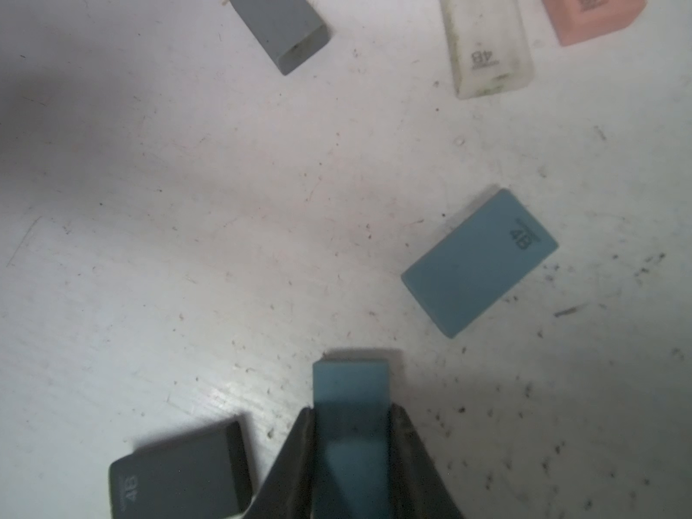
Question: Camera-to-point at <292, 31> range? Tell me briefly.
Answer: Roughly 11.8 cm from the viewpoint.

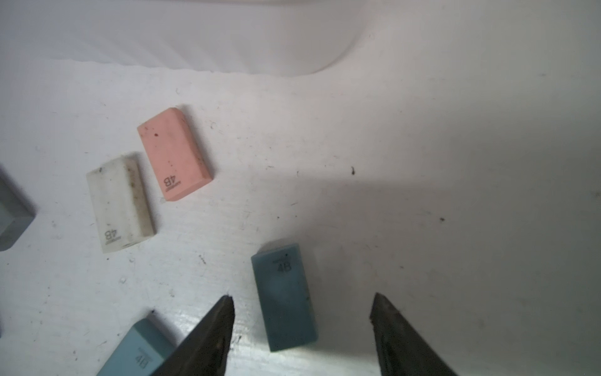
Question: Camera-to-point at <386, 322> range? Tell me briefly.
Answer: Roughly 8.0 cm from the viewpoint.

